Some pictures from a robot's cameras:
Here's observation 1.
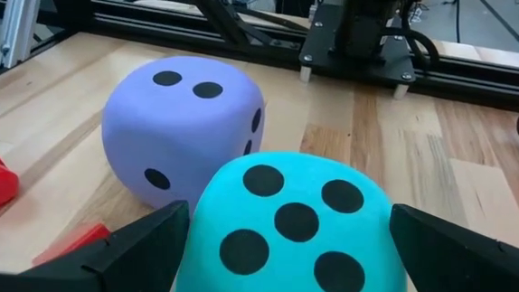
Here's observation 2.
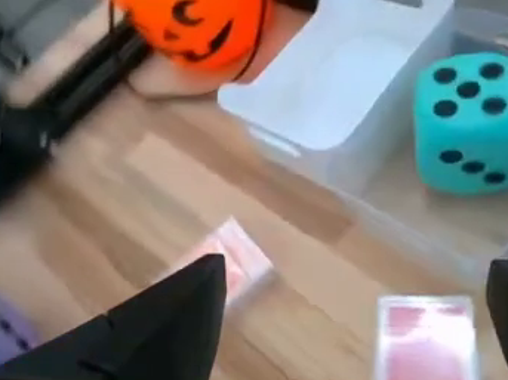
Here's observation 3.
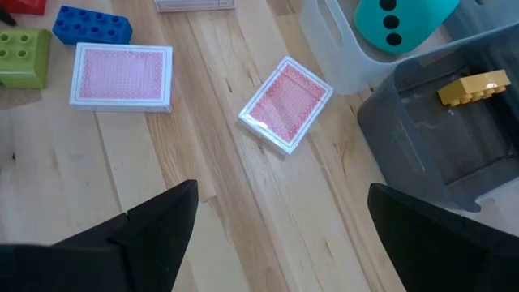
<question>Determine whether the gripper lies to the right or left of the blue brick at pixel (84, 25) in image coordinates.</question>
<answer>right</answer>
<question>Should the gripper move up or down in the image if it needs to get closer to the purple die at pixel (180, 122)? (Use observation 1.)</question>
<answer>up</answer>
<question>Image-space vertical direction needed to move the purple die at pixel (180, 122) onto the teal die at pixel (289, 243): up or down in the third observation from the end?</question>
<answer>down</answer>
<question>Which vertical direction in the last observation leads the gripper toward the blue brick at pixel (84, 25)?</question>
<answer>up</answer>
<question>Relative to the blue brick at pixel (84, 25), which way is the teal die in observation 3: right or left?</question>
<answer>right</answer>
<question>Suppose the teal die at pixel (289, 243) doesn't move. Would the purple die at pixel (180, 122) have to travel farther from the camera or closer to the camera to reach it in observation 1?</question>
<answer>closer</answer>
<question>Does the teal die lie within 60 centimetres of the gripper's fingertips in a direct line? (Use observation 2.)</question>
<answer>yes</answer>
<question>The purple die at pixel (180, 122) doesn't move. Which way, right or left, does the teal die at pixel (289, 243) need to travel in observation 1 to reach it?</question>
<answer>left</answer>
